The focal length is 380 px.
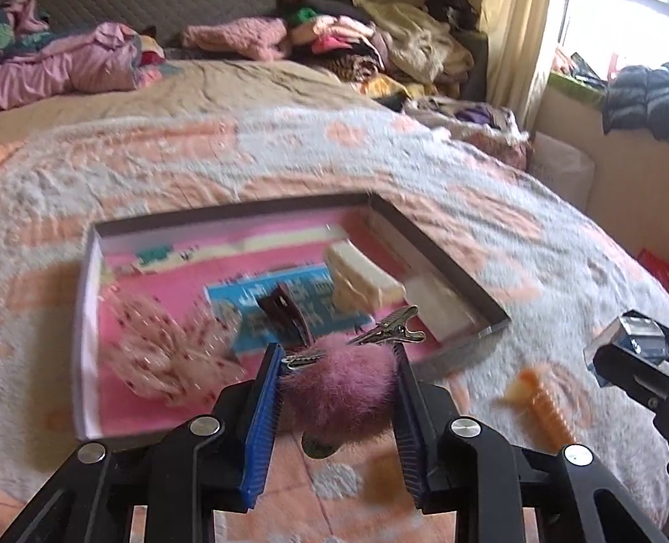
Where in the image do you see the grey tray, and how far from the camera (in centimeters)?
(464, 285), 31.5 centimeters

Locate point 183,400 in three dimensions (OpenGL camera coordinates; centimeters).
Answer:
(-8.8, -7.6, -20.2)

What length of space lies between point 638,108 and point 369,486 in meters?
1.713

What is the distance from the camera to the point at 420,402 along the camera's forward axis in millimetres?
84

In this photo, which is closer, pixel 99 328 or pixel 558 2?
pixel 99 328

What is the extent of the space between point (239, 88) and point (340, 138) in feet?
1.553

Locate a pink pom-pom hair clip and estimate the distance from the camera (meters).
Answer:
(341,384), 0.104 meters

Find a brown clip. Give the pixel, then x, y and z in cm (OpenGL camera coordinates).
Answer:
[286, 316], at (-3.5, -3.2, -27.4)

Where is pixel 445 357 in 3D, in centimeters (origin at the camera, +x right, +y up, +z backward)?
(7.4, -5.8, -24.3)

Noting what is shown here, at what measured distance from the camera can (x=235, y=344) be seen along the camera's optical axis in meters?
0.262

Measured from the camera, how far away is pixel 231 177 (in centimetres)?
48.7

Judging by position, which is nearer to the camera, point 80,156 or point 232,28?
point 80,156

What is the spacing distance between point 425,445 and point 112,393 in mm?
221

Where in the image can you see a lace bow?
(161, 347)

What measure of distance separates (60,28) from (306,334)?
1.999m

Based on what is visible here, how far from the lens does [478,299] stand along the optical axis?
301 mm

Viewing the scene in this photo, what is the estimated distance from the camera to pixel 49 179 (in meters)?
0.429

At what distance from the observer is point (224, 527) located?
0.162 meters

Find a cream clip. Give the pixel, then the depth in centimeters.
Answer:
(362, 284), 28.8 centimeters

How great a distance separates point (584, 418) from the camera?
9.68 inches

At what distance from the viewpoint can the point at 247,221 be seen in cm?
37.4

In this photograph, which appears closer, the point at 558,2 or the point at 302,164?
the point at 302,164
